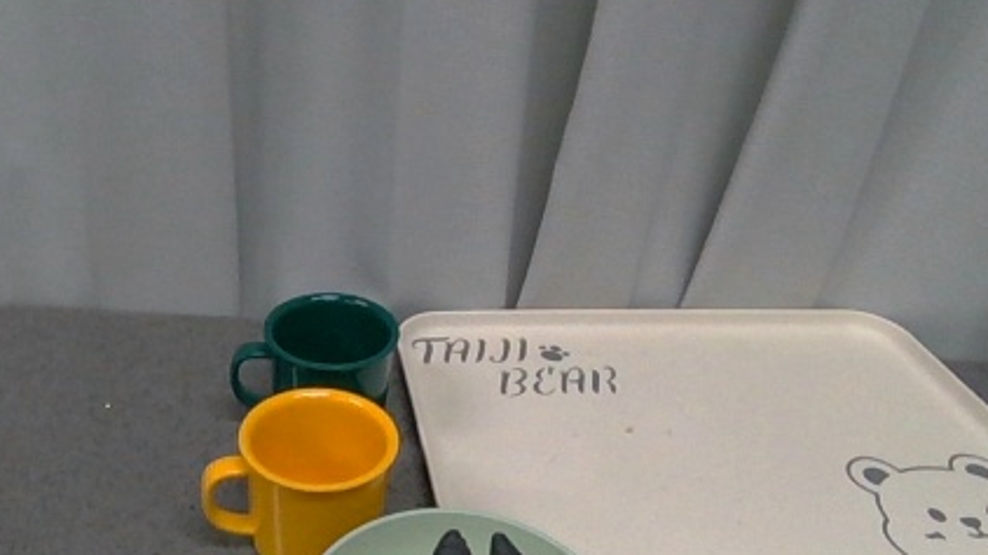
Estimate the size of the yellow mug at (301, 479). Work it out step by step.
Actual size ≈ 9.0 cm
Edge pixels: (253, 543), (364, 398)
Size in the image = √((364 − 253)² + (543 − 398)²) = 183 px
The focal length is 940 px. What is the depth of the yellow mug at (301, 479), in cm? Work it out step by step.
Distance from the camera = focal length × actual size ÷ size in the image = 940 × 9.0 ÷ 183 = 46.2 cm
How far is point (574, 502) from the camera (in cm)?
52.3
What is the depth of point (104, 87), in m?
0.57
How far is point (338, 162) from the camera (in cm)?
60.2
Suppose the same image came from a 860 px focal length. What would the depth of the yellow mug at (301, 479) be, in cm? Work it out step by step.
Distance from the camera = focal length × actual size ÷ size in the image = 860 × 9.0 ÷ 183 = 42.3 cm
